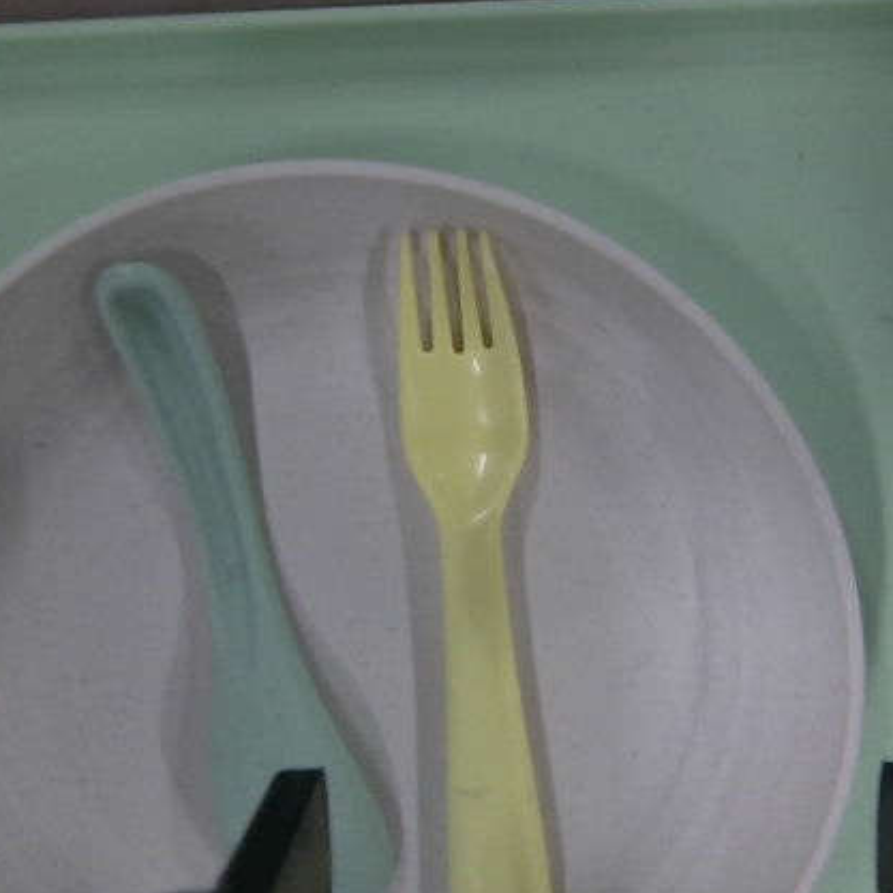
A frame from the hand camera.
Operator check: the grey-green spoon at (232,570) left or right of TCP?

Left

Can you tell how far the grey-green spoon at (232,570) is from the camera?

About 8.2 in

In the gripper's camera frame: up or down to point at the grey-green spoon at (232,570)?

Up

